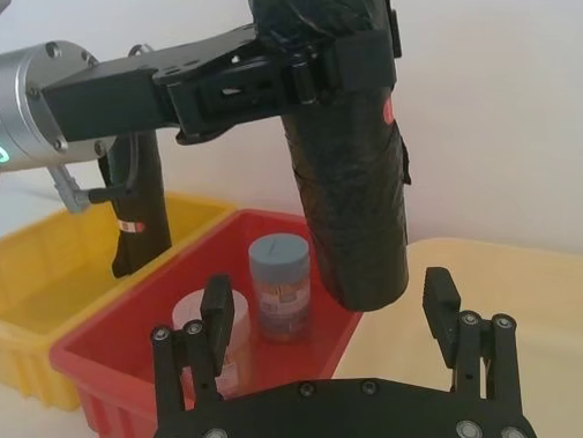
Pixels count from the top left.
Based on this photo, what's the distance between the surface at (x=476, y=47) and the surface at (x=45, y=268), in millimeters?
approximately 457 millimeters
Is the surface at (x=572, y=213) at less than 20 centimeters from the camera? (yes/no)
no
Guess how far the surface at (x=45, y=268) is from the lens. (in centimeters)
approximately 47.6 centimeters
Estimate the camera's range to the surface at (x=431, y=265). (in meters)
approximately 0.391 meters
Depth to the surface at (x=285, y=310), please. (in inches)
approximately 14.7 inches
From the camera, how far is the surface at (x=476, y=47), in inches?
approximately 13.4 inches
